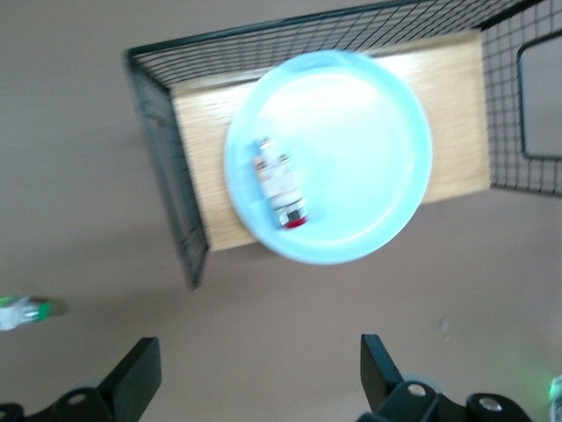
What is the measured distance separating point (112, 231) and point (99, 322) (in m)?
0.136

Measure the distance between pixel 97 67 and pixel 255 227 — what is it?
0.306 metres

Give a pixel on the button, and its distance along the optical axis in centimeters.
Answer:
[281,186], 28.2 centimeters

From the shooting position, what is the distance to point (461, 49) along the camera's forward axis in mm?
314

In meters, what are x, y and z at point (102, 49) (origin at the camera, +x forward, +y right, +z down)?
(0.416, -0.224, -0.204)

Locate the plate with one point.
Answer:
(351,149)

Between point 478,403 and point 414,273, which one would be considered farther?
point 414,273

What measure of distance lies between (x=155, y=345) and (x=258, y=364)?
42.4 cm

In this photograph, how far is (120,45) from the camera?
0.418 metres

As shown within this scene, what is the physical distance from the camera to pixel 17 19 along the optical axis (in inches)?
15.72

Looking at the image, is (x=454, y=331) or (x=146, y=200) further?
(x=454, y=331)

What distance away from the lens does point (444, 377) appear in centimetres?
57.9

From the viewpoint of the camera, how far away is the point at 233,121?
0.935 feet

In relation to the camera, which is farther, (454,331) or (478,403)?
(454,331)

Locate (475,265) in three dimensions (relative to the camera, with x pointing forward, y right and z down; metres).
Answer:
(0.543, 0.308, 0.081)

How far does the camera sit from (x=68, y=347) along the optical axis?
1.594ft

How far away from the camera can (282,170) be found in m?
0.280

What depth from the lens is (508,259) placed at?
54.9 centimetres

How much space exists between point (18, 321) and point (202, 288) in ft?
0.772
